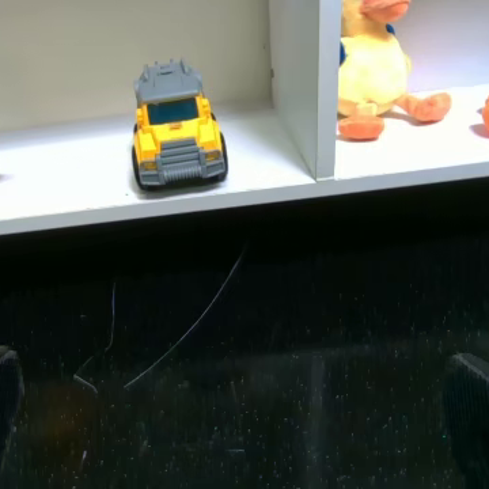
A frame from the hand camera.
How broad is the truck? A rough figure will do. Answer: 54mm
How far does the truck lie from the point of view of this shot? A rough figure will do. Answer: 278mm
